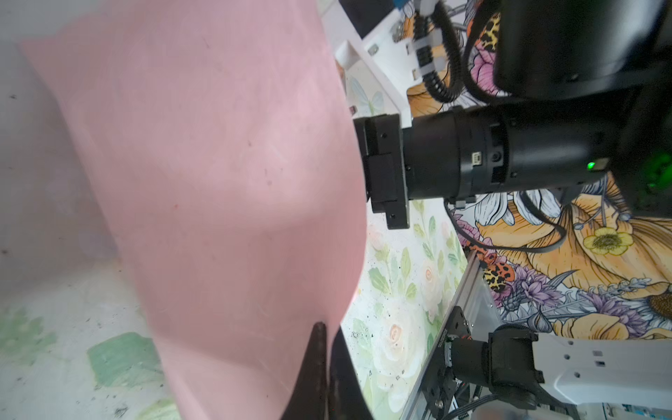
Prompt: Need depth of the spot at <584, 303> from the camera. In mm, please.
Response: Approximately 541 millimetres.

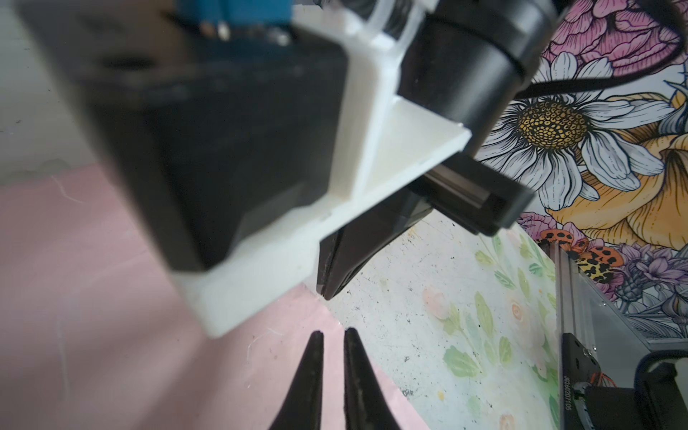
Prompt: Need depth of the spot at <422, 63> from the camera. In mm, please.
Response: Approximately 85 millimetres.

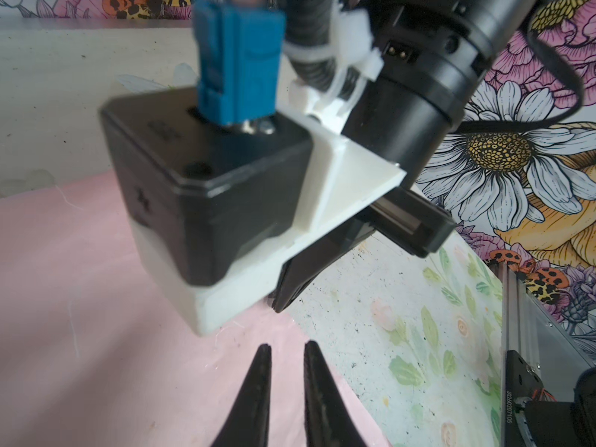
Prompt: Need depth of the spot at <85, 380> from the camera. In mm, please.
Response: Approximately 113 millimetres.

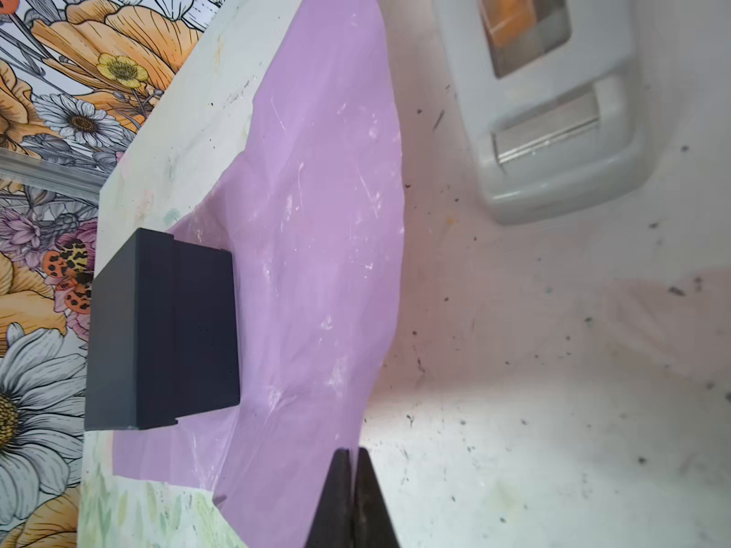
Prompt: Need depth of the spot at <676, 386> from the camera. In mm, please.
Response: Approximately 101 millimetres.

